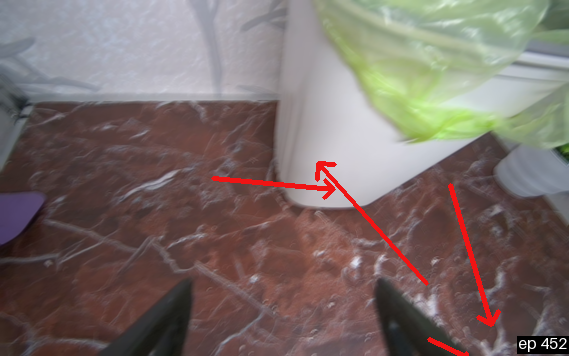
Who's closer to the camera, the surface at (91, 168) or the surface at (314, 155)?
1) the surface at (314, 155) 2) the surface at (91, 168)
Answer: 1
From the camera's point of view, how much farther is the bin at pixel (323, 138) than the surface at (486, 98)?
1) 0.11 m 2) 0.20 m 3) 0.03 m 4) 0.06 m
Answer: 4
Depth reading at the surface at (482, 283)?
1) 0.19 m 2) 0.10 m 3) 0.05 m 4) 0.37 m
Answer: 4
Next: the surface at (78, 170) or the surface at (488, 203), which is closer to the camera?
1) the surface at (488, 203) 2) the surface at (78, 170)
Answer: 2
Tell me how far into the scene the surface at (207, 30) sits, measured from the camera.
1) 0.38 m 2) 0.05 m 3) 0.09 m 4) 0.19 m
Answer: 1
